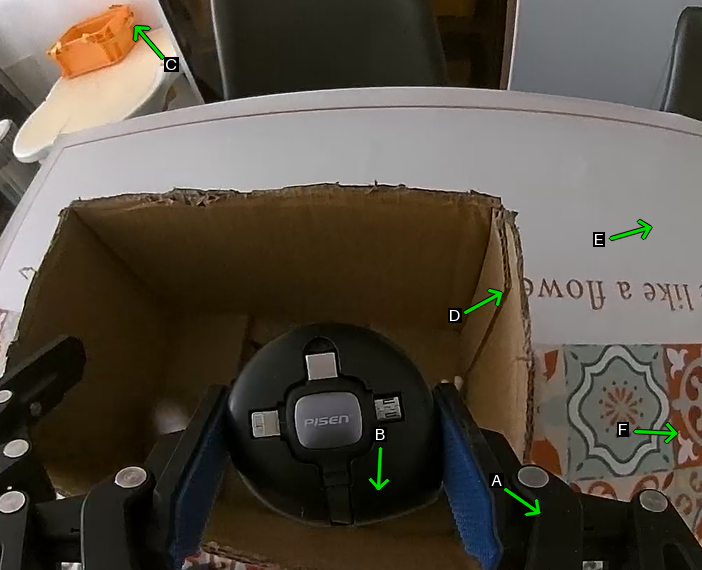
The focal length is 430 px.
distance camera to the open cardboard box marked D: 173 millimetres
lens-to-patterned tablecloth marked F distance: 240 millimetres
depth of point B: 96 millimetres
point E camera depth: 326 millimetres
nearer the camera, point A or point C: Point A
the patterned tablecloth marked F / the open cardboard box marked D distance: 221 millimetres
